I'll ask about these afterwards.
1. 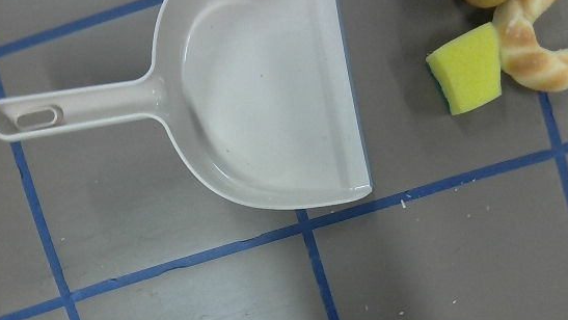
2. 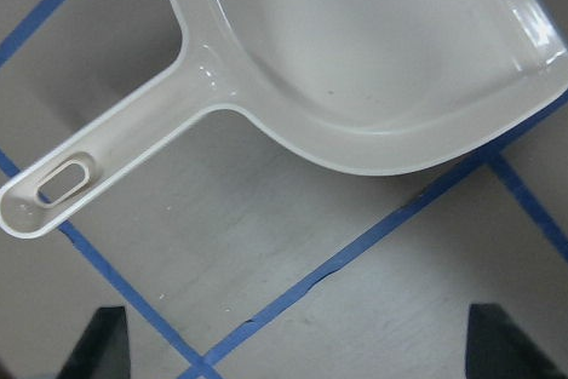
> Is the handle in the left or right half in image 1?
left
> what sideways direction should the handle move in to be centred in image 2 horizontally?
right
